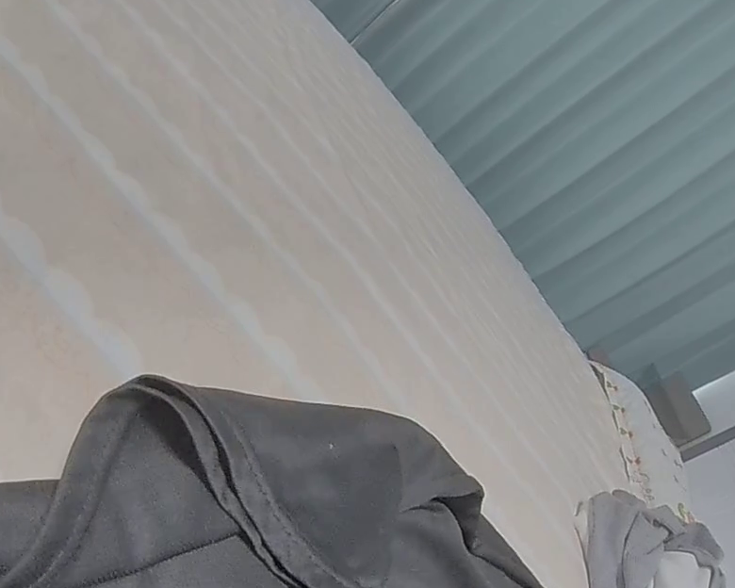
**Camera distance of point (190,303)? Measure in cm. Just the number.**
22.0

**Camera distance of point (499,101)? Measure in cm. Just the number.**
152.8

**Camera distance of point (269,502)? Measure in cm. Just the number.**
17.4

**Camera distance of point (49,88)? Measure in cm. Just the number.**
22.1

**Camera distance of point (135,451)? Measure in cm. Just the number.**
14.6

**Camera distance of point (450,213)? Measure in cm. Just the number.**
89.1

